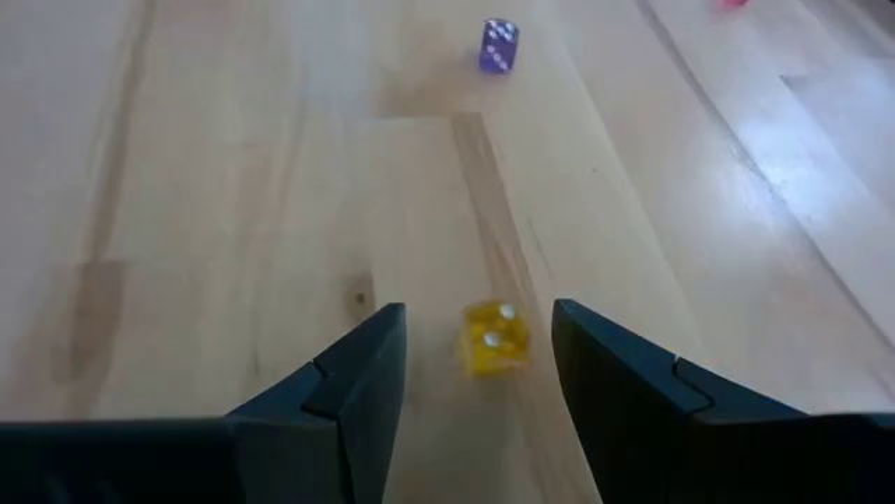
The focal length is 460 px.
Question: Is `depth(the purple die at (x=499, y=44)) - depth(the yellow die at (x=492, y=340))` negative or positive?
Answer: positive

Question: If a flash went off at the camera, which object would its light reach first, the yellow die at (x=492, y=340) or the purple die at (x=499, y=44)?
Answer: the yellow die

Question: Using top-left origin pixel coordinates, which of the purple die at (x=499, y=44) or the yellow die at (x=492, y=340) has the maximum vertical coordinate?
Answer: the yellow die

